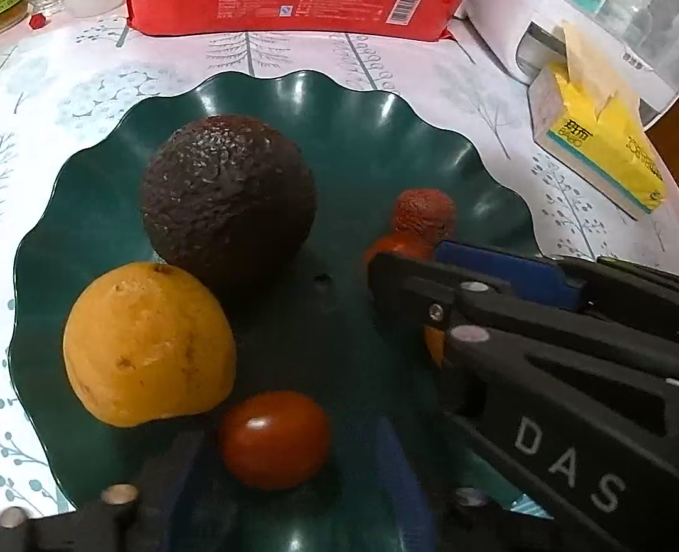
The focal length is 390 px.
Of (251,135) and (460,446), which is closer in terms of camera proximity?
(251,135)

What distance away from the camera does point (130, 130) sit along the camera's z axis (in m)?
0.154

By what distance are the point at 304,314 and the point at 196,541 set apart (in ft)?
0.310

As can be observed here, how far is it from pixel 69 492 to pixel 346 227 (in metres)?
0.154

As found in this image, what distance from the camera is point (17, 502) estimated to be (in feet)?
0.299

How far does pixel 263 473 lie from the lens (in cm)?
10.6

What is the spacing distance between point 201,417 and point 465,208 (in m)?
0.162

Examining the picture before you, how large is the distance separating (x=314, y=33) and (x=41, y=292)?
0.914 ft

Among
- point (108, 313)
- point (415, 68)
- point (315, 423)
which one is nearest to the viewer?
point (108, 313)

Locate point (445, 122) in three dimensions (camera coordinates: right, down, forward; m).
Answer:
(0.077, -0.110, 0.253)

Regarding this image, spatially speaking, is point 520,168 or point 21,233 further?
point 520,168

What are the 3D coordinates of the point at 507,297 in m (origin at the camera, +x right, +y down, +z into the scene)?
(0.038, 0.004, 0.081)

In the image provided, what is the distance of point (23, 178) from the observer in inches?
6.09

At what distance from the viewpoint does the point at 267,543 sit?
104 mm

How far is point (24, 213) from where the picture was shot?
14.6 cm

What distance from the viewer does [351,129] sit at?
7.90 inches

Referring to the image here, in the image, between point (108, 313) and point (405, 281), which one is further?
point (405, 281)

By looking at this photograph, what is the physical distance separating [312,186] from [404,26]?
0.262m

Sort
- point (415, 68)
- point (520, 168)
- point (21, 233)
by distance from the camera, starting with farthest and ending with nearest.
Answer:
point (415, 68)
point (520, 168)
point (21, 233)

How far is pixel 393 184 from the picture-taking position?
0.197m

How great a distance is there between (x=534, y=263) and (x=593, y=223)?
203 millimetres

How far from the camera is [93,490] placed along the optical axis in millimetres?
89

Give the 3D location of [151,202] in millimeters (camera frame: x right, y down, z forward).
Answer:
(-59, -25, 111)
